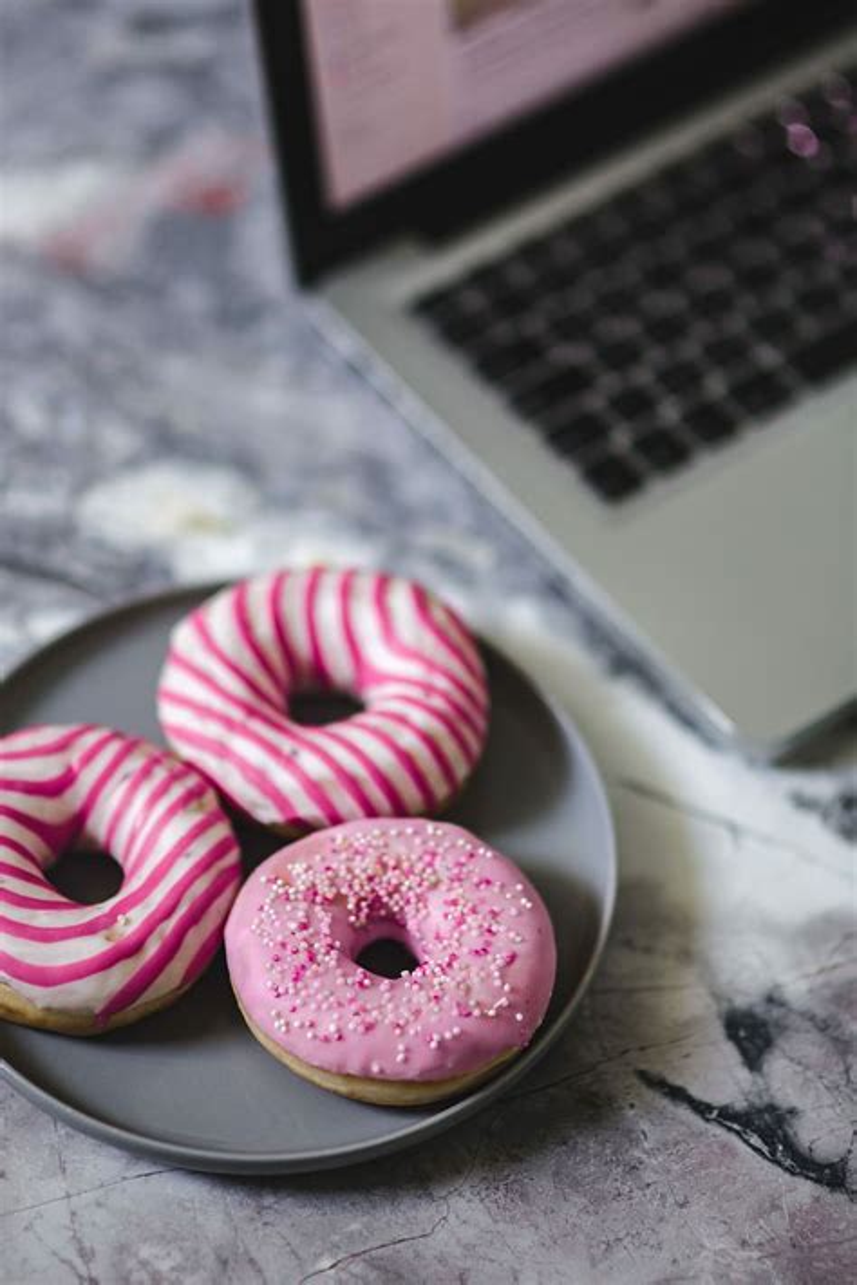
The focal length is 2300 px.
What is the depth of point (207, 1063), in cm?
57.8
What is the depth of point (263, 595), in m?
0.640
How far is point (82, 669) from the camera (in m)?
0.652
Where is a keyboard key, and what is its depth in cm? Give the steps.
Position in the image: (550, 389)
Edges: (512, 403), (590, 371)
Apparent size = √((590 - 512)² + (403 - 371)²) = 84 px
True size ≈ 2.6 cm
Depth = focal length × true size / apparent size = 2300 × 2.6 / 84 = 71.2 cm
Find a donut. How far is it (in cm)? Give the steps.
Position in the image: (328, 655)
Edges: (161, 680), (487, 712)
Apparent size = √((487 - 161)² + (712 - 680)²) = 328 px
True size ≈ 8.9 cm
Depth = focal length × true size / apparent size = 2300 × 8.9 / 328 = 62.4 cm
